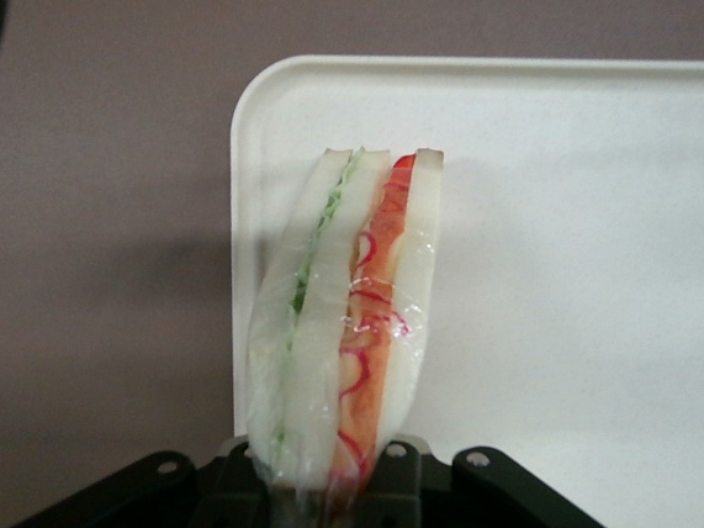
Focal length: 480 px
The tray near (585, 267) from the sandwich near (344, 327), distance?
Around 13.7 centimeters
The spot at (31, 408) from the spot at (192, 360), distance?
Around 9.1 centimeters
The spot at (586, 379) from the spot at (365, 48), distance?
Around 17.7 centimeters
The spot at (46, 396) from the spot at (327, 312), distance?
Around 20.3 centimeters
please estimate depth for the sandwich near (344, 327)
Around 11.8 centimeters
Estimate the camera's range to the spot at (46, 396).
Around 24.6 centimeters
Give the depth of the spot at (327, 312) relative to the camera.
Around 12.1 centimeters
